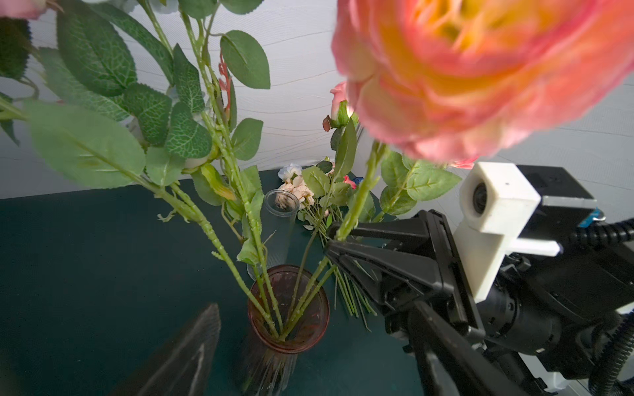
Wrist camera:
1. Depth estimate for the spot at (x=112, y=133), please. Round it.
5 inches.
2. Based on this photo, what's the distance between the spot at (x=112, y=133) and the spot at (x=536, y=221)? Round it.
10 inches.
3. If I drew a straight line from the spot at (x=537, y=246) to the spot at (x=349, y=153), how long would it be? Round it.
7 inches.
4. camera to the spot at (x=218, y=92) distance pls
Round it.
7 inches.
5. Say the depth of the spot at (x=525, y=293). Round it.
6 inches.
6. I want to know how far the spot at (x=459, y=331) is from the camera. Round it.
5 inches.
